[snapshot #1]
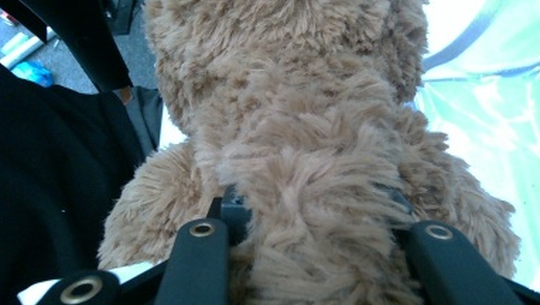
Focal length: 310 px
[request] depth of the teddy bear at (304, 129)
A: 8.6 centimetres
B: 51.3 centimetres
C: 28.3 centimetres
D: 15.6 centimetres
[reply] A
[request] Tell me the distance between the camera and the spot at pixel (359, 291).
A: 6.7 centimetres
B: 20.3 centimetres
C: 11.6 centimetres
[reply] A
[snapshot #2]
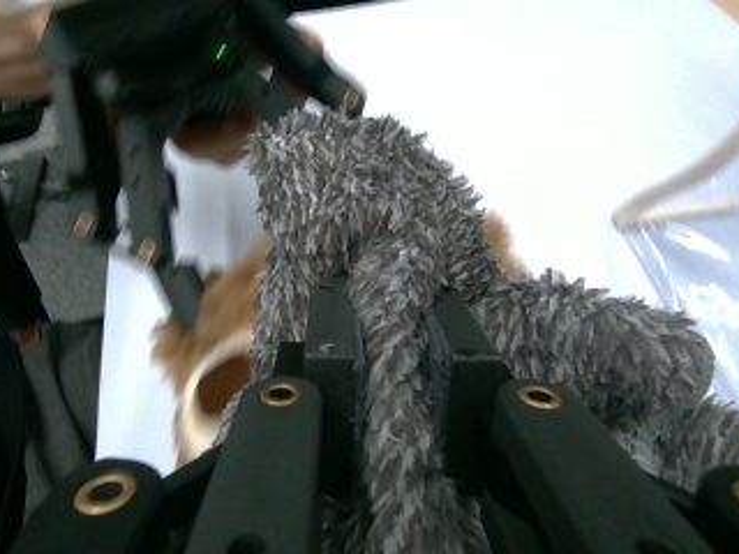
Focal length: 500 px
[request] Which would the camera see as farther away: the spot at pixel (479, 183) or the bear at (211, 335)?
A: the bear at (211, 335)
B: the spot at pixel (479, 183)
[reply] B
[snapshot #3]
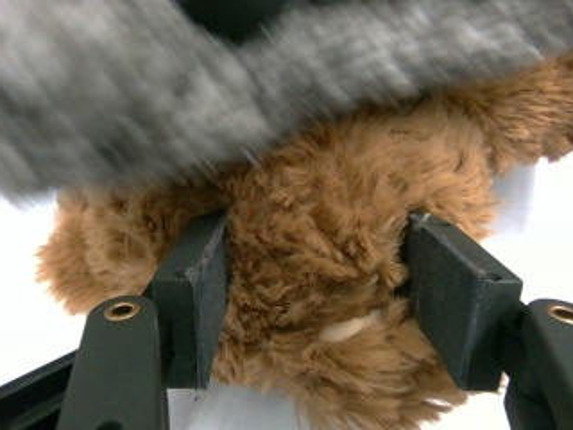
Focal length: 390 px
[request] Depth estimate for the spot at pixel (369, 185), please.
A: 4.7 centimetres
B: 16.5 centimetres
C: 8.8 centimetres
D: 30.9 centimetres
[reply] C
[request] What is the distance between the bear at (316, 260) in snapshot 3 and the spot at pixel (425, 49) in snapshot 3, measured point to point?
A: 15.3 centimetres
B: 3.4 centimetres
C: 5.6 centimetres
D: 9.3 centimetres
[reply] C
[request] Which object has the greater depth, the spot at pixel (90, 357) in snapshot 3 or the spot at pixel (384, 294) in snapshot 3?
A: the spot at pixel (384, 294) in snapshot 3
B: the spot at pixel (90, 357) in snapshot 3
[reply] A
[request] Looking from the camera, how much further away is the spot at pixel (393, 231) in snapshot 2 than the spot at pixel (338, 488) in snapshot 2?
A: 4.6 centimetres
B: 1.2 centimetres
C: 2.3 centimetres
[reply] C
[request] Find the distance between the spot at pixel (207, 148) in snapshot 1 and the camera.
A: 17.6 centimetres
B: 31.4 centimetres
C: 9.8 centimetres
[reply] C
